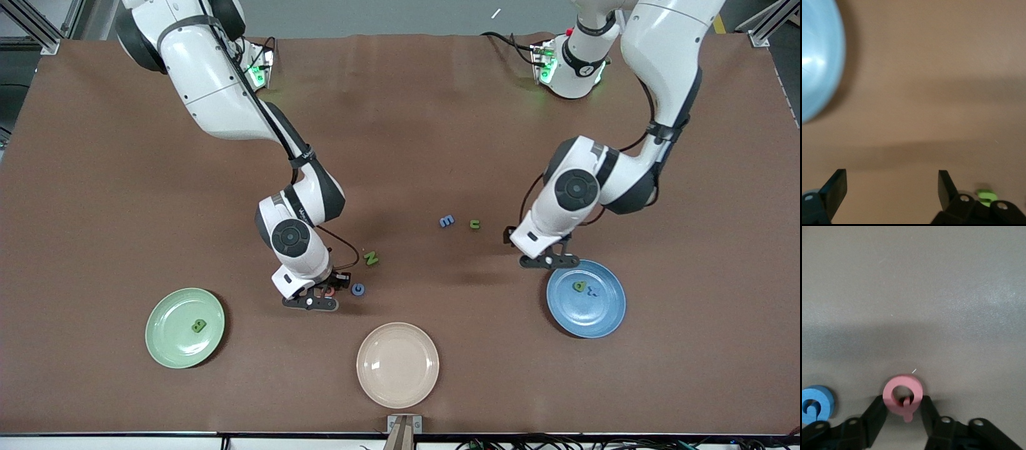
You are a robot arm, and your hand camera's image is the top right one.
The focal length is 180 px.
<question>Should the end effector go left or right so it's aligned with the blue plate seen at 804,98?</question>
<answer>left</answer>
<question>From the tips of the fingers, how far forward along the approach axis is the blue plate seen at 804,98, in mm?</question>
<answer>60</answer>
